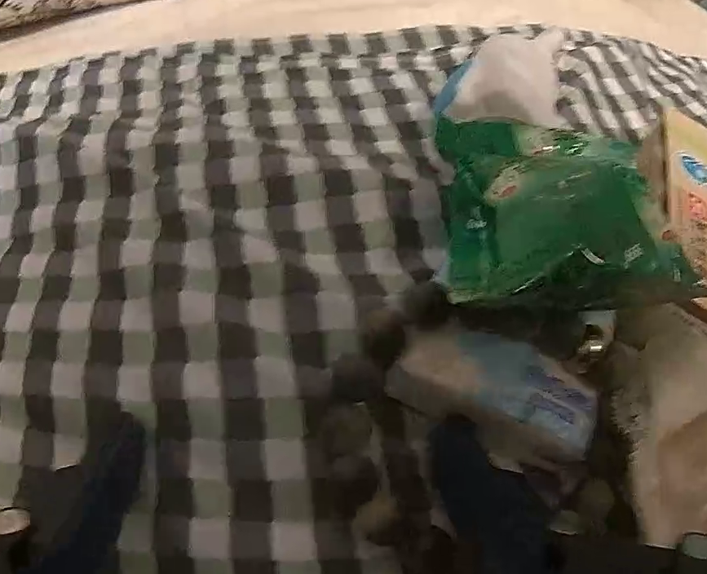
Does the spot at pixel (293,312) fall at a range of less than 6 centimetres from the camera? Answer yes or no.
no

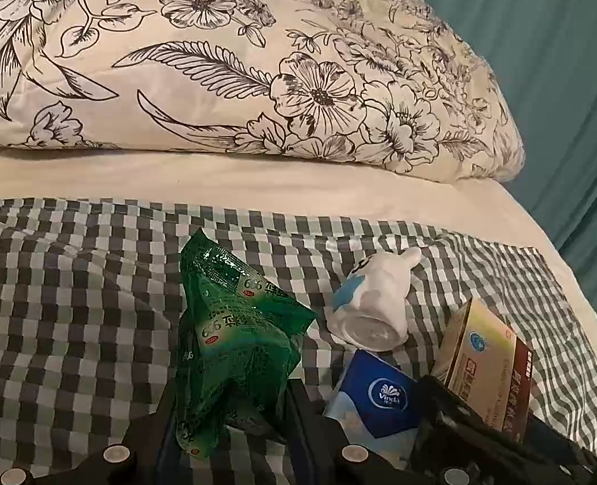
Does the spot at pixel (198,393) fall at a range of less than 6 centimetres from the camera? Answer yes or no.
no

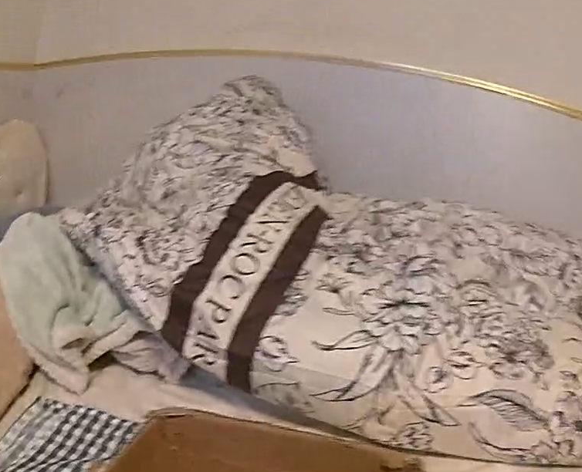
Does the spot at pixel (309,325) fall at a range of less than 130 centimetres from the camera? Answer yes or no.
yes

